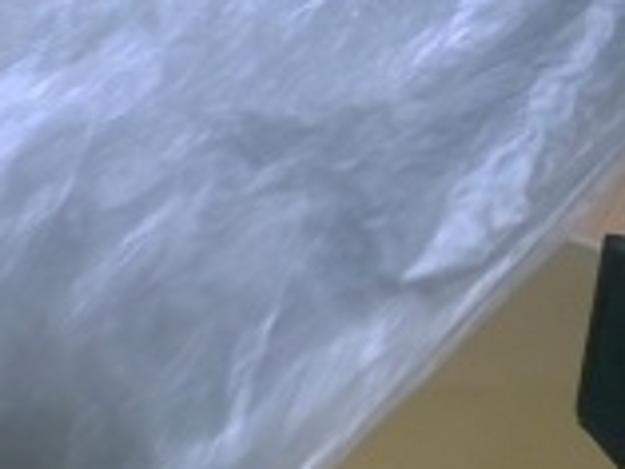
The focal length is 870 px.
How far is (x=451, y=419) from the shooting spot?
0.843 feet

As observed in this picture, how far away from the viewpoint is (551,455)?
24.4cm

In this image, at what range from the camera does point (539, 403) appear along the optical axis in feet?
0.770

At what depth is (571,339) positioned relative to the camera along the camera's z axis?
0.705 feet

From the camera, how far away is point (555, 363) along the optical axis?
0.732ft

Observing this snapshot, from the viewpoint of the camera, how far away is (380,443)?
28.3 cm

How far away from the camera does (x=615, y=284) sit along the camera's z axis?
0.102 metres

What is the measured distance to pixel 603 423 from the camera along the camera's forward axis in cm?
10.4
